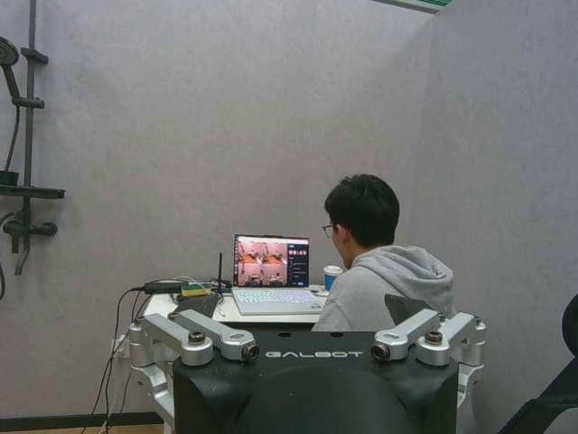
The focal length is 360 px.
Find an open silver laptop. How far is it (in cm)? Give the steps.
Location: (272, 276)
Endpoints: (233, 275), (308, 275)
Size in pixels = 308 - 233 = 75 px
Real size ≈ 34.1 cm
Distance = focal length × real size / size in pixels = 360 × 34.1 / 75 = 163.7 cm
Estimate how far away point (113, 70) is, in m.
1.550
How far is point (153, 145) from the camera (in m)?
1.616
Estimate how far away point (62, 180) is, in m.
1.557
